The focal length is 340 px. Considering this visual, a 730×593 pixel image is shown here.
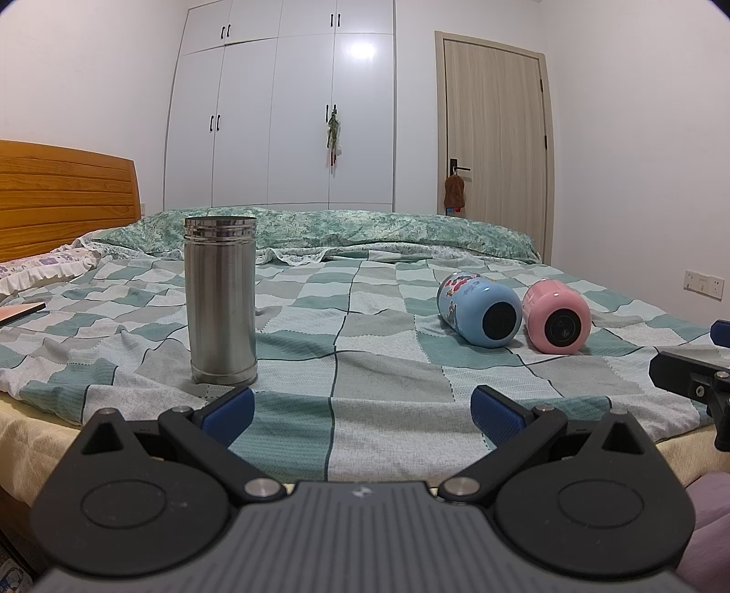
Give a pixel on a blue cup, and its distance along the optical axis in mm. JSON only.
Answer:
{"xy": [479, 309], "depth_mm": 369}

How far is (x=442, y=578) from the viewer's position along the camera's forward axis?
3.8 cm

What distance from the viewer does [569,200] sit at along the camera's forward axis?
205.5 cm

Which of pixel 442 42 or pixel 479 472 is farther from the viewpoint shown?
pixel 442 42

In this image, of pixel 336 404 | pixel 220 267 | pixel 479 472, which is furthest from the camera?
pixel 220 267

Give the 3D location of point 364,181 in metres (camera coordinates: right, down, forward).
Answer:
(0.003, -0.822, 2.205)

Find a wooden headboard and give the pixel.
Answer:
(63, 200)

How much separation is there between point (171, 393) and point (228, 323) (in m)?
0.08

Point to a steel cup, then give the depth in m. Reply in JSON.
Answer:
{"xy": [220, 300], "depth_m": 0.261}

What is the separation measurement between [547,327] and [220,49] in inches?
112.42

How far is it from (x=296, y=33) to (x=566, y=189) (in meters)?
2.31

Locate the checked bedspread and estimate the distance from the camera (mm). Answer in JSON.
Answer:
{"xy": [378, 365], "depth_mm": 308}

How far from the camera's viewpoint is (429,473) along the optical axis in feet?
0.56

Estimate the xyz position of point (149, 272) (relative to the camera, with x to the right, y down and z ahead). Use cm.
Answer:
(-59.3, -8.6, 81.0)

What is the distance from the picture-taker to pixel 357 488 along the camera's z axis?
60 millimetres

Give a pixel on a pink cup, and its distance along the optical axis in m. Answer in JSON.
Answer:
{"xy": [556, 316], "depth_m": 0.340}

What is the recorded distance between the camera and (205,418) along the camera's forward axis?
10.0 cm

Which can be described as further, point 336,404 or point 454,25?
point 454,25

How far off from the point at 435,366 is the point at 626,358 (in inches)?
9.51

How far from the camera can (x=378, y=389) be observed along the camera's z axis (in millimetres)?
277

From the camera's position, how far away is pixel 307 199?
2.23 meters

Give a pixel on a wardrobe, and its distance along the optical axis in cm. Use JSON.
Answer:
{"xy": [283, 105], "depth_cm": 206.0}

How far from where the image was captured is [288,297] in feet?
2.04
